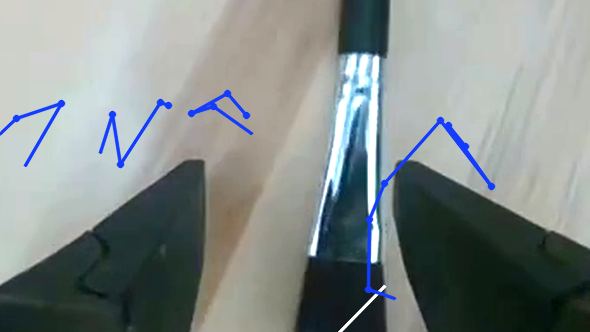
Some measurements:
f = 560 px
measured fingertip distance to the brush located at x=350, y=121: 0.030 m.
